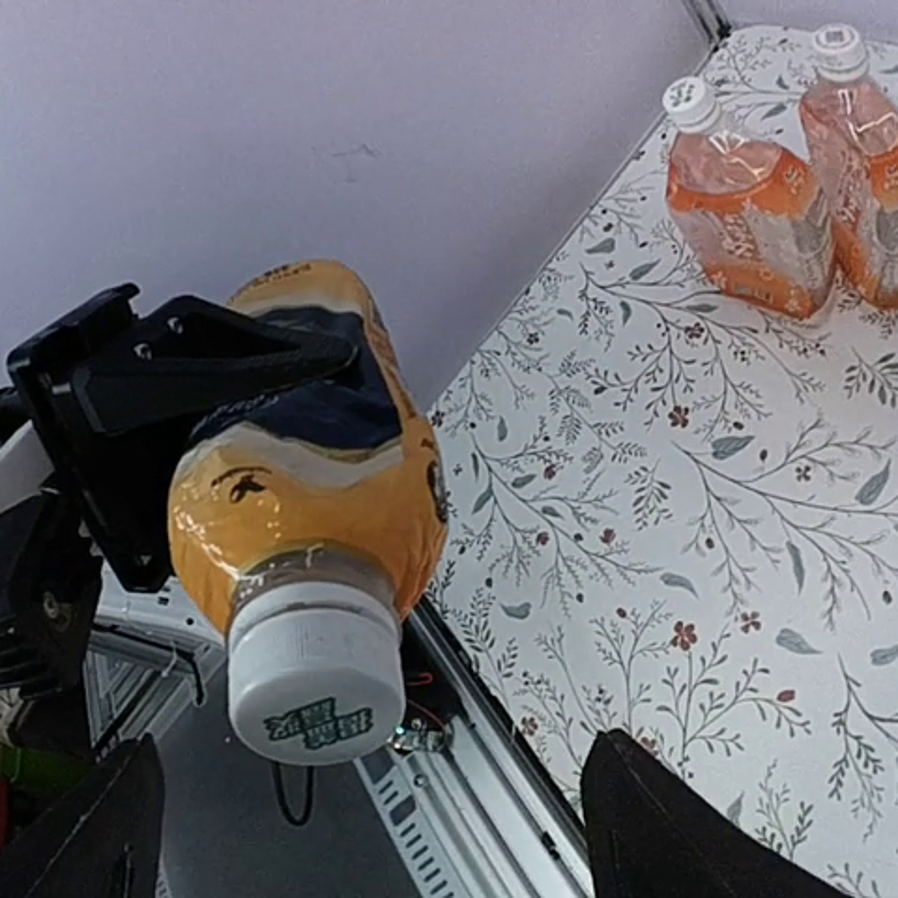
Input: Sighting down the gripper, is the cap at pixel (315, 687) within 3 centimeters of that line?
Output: Yes
